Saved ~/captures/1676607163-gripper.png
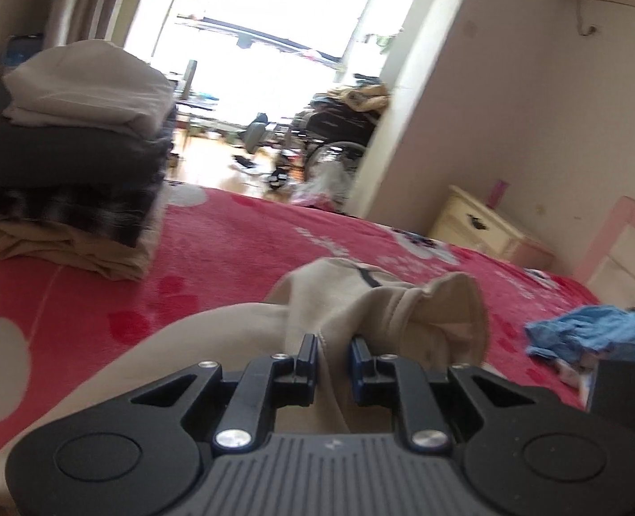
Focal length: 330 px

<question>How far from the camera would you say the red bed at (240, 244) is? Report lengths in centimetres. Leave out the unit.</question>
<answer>48.7</answer>
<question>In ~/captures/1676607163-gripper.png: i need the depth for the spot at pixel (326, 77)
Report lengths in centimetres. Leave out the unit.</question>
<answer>287.4</answer>
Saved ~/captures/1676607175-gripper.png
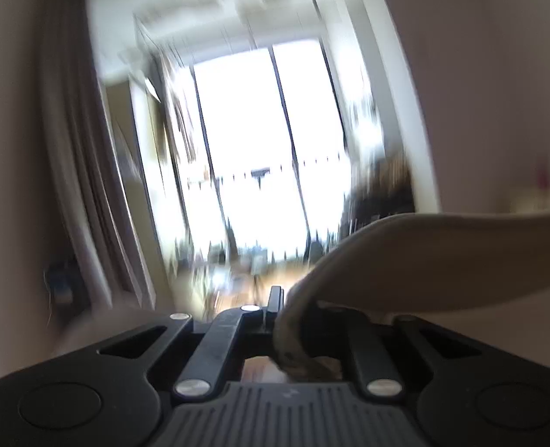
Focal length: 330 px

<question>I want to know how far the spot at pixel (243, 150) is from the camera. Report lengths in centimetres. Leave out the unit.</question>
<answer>321.0</answer>
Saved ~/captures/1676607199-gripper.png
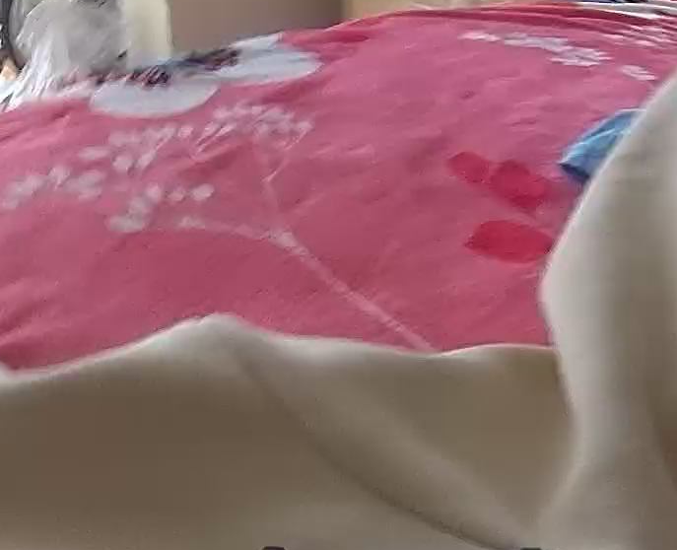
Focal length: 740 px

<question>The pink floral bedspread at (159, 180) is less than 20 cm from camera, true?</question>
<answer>no</answer>
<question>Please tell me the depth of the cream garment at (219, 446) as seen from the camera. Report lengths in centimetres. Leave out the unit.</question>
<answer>22.5</answer>
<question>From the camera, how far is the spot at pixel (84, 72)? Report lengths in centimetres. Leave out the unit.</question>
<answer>164.0</answer>
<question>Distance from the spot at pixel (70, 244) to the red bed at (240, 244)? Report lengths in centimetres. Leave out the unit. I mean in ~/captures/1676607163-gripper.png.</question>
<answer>24.8</answer>
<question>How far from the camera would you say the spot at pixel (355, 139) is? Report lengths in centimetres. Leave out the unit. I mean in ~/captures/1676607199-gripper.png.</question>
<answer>48.5</answer>
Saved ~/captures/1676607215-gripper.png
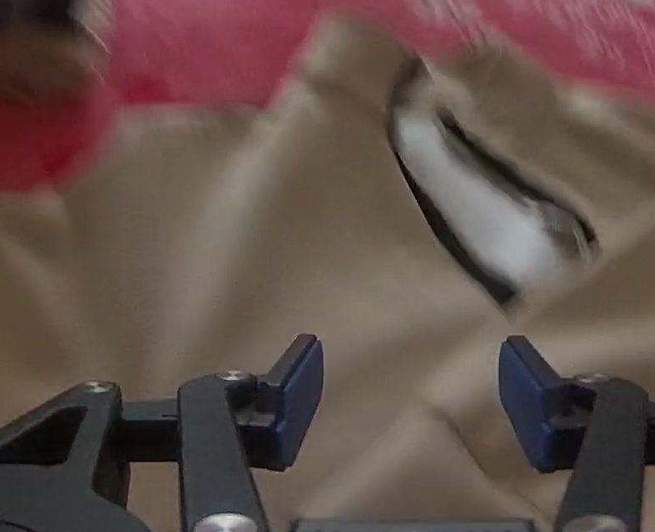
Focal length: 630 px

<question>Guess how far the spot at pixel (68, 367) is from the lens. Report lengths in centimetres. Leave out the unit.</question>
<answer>24.6</answer>
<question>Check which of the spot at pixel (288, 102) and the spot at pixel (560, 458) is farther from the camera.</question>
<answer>spot at pixel (288, 102)</answer>
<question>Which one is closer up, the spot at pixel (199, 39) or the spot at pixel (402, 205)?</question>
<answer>spot at pixel (402, 205)</answer>
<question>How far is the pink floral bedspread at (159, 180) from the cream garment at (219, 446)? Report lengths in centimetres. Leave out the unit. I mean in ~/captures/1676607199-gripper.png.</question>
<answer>24.7</answer>
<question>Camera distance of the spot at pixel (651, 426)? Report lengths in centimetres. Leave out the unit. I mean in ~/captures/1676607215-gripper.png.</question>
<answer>8.8</answer>
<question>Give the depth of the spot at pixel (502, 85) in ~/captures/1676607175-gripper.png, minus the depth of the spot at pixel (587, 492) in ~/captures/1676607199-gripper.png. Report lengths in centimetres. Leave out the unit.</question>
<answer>118.3</answer>
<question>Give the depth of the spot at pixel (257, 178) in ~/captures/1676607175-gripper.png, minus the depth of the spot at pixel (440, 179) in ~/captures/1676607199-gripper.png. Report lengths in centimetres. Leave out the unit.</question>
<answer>278.2</answer>
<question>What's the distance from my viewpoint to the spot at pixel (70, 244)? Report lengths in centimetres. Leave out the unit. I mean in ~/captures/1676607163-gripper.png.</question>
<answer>29.6</answer>
